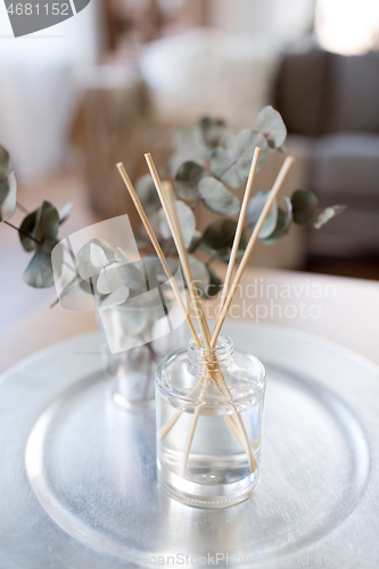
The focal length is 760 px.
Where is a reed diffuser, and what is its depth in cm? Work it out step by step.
Pixel: (209, 376)
Edge pixels: (209, 505), (257, 147)
Size in pixels = sqrt((257 - 209)^2 + (505 - 147)^2) = 361 px
Physical size ≈ 22.2 cm
Distance from the camera = focal length * physical size / size in pixels = 760 * 22.2 / 361 = 46.7 cm
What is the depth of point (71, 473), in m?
0.49
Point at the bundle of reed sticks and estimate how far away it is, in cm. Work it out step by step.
Pixel: (192, 289)
Edge pixels: (149, 155), (183, 476)
Size in pixels = sqrt((183 - 149)^2 + (476 - 155)^2) = 323 px
Physical size ≈ 19.4 cm
Distance from the camera = focal length * physical size / size in pixels = 760 * 19.4 / 323 = 45.6 cm
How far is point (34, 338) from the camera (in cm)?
67.9
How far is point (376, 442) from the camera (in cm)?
50.9
